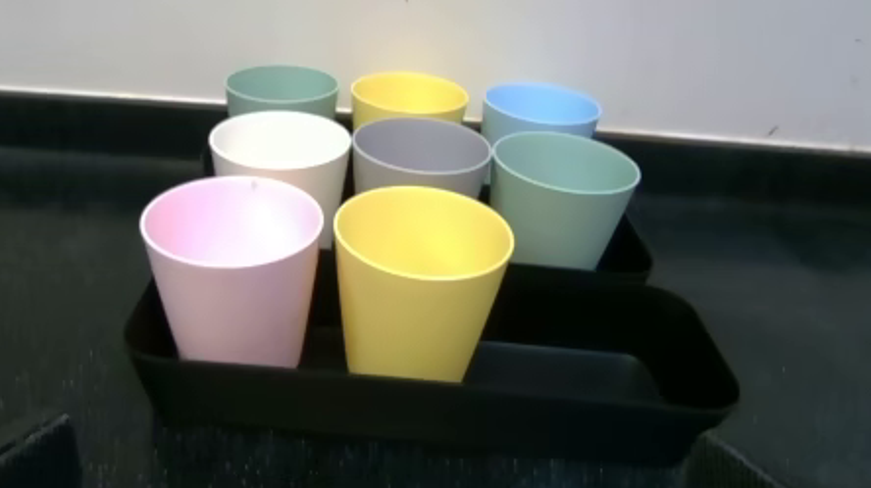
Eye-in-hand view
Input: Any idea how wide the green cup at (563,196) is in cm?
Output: 6.8 cm
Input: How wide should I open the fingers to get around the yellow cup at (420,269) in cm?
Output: 6.4 cm
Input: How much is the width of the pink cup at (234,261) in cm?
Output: 6.5 cm
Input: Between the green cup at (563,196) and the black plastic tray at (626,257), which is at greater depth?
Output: the black plastic tray
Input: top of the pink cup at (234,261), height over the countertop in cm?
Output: 9.2 cm
